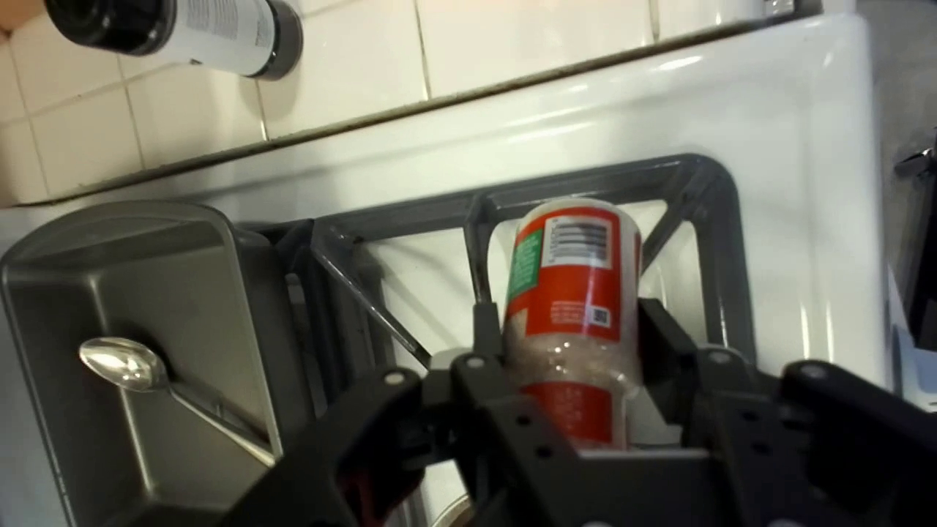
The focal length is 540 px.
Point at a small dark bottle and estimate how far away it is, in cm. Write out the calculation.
Pixel: (236, 35)
Edges: (69, 39), (301, 39)
Size in the image = 301 - 69 = 232 px
True size ≈ 11.1 cm
Depth = focal length × true size / size in the image = 540 × 11.1 / 232 = 25.8 cm
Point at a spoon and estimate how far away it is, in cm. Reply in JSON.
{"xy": [115, 357], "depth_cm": 36.0}
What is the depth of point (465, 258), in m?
0.324
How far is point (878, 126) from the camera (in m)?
0.209
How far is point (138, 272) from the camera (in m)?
0.362
